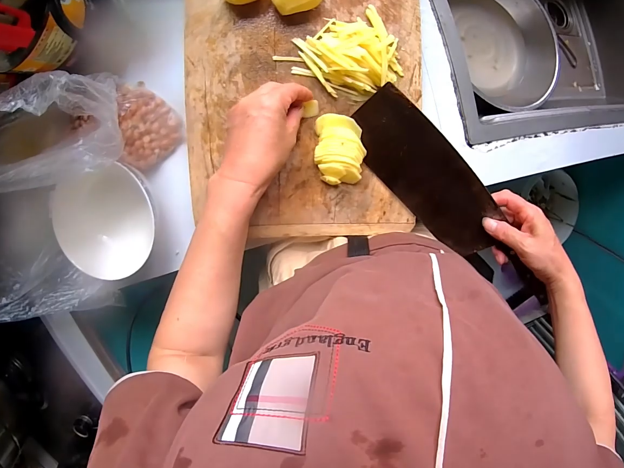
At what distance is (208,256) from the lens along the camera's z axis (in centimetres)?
29.6

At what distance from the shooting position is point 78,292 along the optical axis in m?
0.389

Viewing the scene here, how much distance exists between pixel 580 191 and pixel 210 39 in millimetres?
1306

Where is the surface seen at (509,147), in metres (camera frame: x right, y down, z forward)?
(0.291, -0.132, 0.418)

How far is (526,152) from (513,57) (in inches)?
11.38

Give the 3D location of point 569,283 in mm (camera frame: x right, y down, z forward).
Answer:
(285, 47, 283)

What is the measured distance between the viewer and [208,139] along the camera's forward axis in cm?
36.7

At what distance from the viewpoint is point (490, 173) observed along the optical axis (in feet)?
1.419

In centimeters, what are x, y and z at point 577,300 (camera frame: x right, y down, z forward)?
(29.4, 6.5, 27.6)

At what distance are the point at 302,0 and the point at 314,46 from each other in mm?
56

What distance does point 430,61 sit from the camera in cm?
37.7

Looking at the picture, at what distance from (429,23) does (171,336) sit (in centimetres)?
48.5

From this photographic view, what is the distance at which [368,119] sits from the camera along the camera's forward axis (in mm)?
341

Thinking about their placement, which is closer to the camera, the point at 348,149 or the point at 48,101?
the point at 48,101

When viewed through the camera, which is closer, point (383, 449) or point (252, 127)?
point (383, 449)

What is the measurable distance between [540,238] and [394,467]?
11.43 inches

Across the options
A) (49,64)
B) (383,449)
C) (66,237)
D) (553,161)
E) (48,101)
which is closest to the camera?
(383,449)

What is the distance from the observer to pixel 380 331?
0.622 ft

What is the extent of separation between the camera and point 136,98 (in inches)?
14.00

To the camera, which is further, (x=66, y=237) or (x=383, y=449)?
(x=66, y=237)

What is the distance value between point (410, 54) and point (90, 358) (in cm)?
70.7

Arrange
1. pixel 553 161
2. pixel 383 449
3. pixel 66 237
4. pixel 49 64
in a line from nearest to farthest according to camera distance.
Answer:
pixel 383 449 → pixel 49 64 → pixel 66 237 → pixel 553 161

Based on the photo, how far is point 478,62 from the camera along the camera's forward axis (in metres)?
0.559
